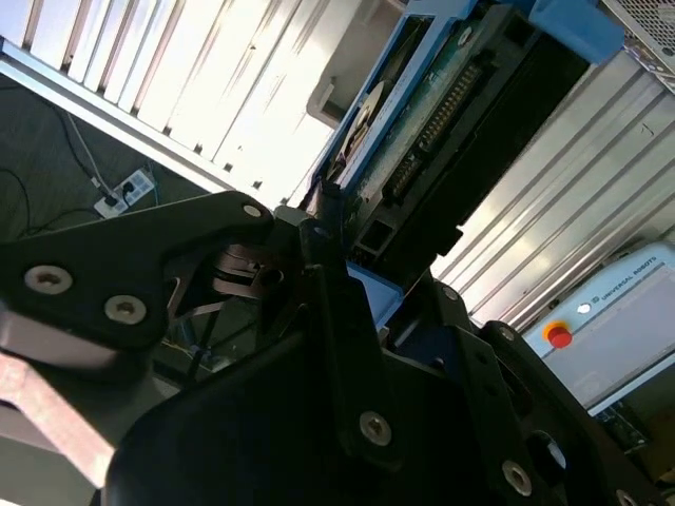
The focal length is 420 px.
Question: How far from the camera would you say the point at (x=333, y=210) is?
Answer: Roughly 14.4 centimetres.

Question: From this vantage point, how far off is the disk at (x=423, y=116)?
Answer: Roughly 11.9 centimetres.

Question: Estimate how far from the lens the broad bolted linkage plate at (x=138, y=269) is.
Answer: Roughly 7.9 centimetres.

Question: In three-dimensional space, how far apart are the point at (x=532, y=396) and the broad bolted linkage plate at (x=138, y=269)?
Answer: Roughly 9.8 centimetres.

Question: distance from camera to the point at (x=532, y=396)?
Answer: Roughly 10.6 centimetres.

Question: Depth of the point at (x=198, y=334) from the viewer?
Answer: Roughly 144.9 centimetres.

Question: Checking: how far is the point at (x=585, y=185) from my camera right now?
Answer: Roughly 51.3 centimetres.

Question: Is the point at (x=437, y=55) in front of the point at (x=602, y=241), as seen from the camera? Return a boolean.
Answer: True

